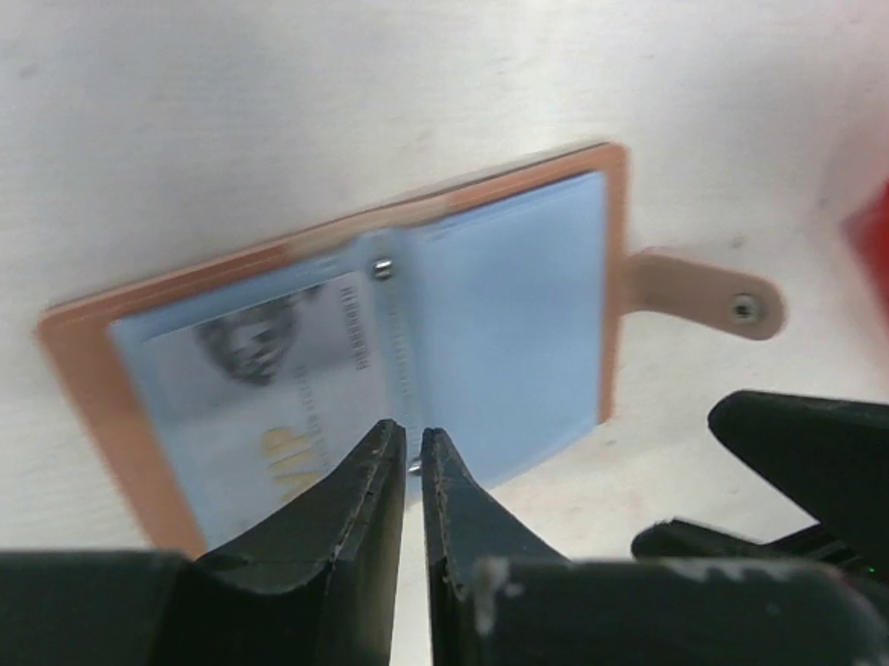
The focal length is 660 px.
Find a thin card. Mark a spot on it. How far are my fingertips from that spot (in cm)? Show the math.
Where the fingertips would meet: at (411, 439), depth ≈ 14.9 cm
Thin card: at (269, 371), depth ≈ 17.4 cm
Ahead = object depth - fingertip depth = 17.4 - 14.9 = 2.5 cm
Right of the fingertips ≈ -3.8 cm
Down from the fingertips ≈ -1.5 cm
Straight-line distance = √(ahead² + right² + down²) = √(2.5² + (-3.8)² + (-1.5)²) = 4.8 cm
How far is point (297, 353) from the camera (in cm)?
17.6
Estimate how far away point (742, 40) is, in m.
0.194
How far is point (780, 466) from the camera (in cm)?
16.1
